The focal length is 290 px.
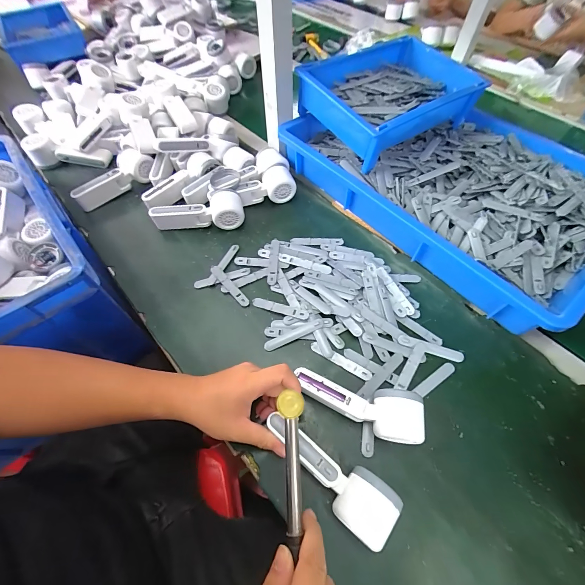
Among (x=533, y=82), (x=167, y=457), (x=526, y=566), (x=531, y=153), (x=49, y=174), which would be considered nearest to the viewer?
(x=526, y=566)

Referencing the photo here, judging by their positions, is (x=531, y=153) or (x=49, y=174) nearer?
(x=531, y=153)

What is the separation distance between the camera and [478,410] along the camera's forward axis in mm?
396

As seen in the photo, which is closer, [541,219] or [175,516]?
[175,516]

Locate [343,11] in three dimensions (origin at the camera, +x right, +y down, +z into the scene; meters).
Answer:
(0.197, -1.080, 1.121)

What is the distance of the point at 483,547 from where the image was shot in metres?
0.322

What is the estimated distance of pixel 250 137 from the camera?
28.03 inches

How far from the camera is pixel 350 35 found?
94.8 centimetres

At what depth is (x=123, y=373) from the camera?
0.342 meters

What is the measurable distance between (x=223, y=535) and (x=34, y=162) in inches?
31.78

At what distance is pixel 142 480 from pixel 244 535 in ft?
0.571

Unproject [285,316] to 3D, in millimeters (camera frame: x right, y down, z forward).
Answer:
(-10, 37, 459)

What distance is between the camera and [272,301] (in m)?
0.471

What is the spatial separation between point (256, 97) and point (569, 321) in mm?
950

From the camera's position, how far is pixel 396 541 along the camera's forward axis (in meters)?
0.321

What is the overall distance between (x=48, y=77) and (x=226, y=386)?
39.76 inches

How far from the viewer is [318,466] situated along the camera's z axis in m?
0.322

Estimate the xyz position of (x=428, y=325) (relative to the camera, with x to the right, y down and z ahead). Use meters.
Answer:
(0.213, 0.052, 0.455)

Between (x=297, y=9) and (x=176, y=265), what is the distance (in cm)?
126.2

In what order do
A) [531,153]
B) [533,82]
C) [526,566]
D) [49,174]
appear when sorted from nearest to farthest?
[526,566]
[531,153]
[49,174]
[533,82]

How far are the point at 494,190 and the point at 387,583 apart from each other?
0.583 meters

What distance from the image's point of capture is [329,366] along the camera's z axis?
427 mm

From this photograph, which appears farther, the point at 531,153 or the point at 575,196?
the point at 531,153
